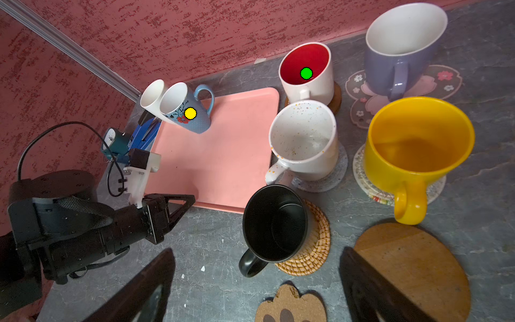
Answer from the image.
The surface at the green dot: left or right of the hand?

right

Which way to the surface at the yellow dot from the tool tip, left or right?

left

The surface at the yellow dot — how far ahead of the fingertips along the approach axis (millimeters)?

338 millimetres

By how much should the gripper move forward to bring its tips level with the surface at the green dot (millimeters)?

311 millimetres

